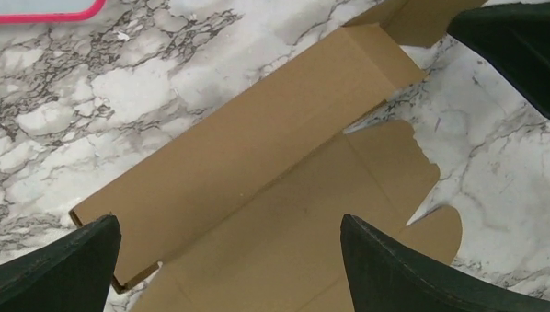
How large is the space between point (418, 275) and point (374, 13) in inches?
7.18

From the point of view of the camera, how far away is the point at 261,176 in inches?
8.06

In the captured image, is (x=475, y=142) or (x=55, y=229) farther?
(x=475, y=142)

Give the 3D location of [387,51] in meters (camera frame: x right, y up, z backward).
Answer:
(0.063, 0.059, -0.233)

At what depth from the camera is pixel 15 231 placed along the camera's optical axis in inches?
10.77

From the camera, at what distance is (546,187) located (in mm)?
349

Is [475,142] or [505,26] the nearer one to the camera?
[505,26]

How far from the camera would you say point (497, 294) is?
0.260 ft

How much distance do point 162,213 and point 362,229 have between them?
0.112m

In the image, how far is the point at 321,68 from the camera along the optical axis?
0.218 meters

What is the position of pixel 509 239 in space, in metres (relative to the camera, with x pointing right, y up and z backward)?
(0.194, -0.070, -0.340)

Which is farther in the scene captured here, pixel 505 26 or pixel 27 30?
pixel 27 30

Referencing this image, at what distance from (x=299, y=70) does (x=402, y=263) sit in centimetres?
14.2

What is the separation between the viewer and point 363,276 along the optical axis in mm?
122

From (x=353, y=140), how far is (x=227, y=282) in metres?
0.148

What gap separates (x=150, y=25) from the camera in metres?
0.300

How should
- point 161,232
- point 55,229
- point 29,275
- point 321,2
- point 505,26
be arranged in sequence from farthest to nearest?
point 321,2 > point 55,229 > point 505,26 > point 161,232 > point 29,275

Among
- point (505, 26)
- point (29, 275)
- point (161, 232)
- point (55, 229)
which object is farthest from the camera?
point (55, 229)

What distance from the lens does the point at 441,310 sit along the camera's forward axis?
0.248 ft

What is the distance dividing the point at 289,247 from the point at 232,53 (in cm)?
15.5

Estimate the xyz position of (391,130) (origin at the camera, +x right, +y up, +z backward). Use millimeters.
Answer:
(93, 20, -328)

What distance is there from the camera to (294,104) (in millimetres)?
213

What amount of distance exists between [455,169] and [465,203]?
0.096ft
